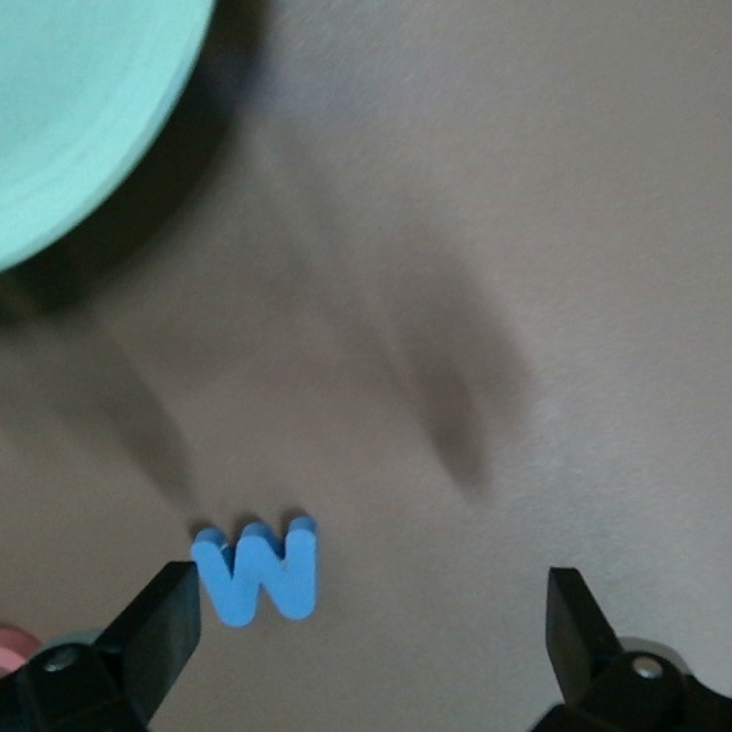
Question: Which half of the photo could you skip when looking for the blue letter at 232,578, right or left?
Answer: right

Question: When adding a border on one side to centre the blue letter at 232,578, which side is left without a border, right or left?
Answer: right

